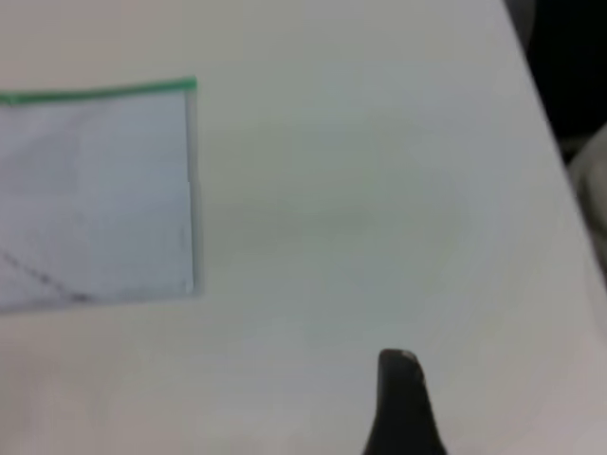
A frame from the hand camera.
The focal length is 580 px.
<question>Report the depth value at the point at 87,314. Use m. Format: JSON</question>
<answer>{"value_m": 0.499}</answer>
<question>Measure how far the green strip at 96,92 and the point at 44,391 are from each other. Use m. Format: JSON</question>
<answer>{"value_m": 0.302}</answer>
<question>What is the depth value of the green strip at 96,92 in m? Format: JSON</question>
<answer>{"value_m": 0.600}</answer>
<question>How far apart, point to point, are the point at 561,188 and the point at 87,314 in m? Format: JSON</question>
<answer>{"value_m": 0.441}</answer>
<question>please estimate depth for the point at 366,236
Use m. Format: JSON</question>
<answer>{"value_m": 0.523}</answer>
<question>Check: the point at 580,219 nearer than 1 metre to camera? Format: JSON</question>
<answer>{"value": true}</answer>
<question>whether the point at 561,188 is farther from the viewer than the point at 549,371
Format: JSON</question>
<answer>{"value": true}</answer>
